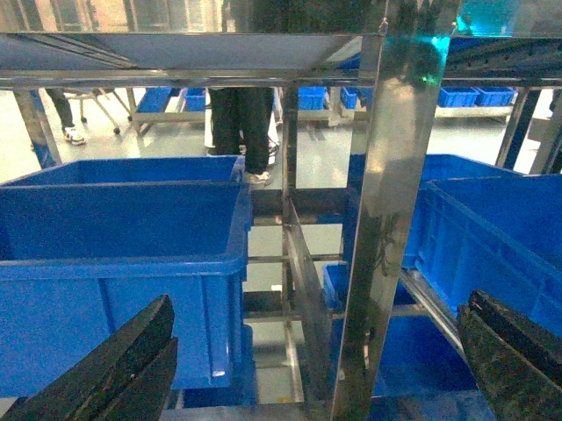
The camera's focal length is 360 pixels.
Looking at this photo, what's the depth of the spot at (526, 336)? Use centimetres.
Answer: Close to 7.6 cm.
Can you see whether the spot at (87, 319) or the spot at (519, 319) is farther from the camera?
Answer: The spot at (87, 319) is the more distant one.
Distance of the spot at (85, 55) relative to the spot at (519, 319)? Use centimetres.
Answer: Looks like 42.0 cm.
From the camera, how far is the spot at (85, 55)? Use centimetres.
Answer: About 35.5 cm.
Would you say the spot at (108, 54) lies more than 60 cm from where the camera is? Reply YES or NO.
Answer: NO
